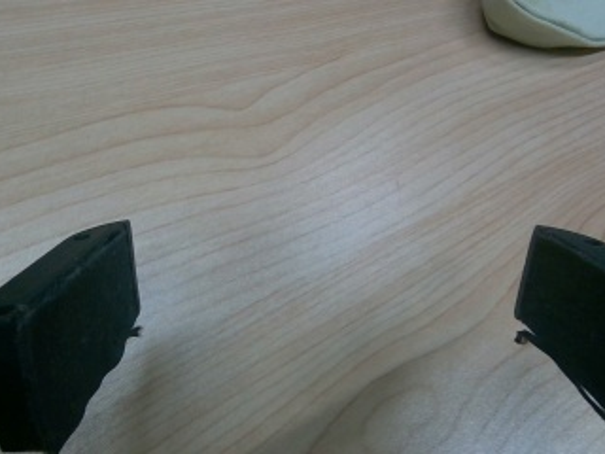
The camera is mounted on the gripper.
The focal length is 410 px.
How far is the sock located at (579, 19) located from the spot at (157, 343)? approx. 26.6 cm
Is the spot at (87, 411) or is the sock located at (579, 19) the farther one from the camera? the sock located at (579, 19)
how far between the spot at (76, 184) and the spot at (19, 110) approx. 4.1 cm
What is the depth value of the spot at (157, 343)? approx. 10.7 cm
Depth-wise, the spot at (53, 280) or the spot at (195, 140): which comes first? the spot at (53, 280)
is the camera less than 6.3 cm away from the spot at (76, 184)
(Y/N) N
